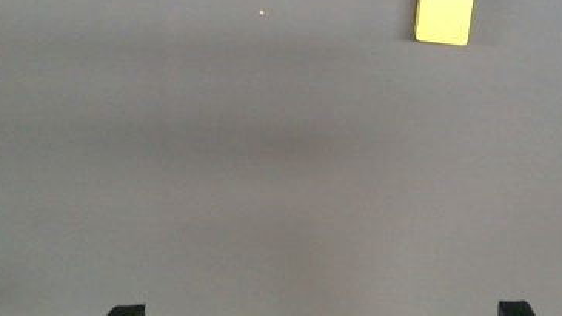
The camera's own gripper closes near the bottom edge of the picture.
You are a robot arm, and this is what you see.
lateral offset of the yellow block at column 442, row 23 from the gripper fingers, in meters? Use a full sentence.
Lining my fingers up with the yellow block at column 442, row 23 takes a sideways move of 0.092 m to the right.
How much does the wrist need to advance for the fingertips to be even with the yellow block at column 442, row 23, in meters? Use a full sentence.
Looking down the gripper's axis, the fingertips are behind the yellow block at column 442, row 23 by 0.423 m.
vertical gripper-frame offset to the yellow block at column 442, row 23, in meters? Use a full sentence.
In the wrist camera image, the vertical offset of the yellow block at column 442, row 23 from the gripper's pointing line is 0.081 m up.
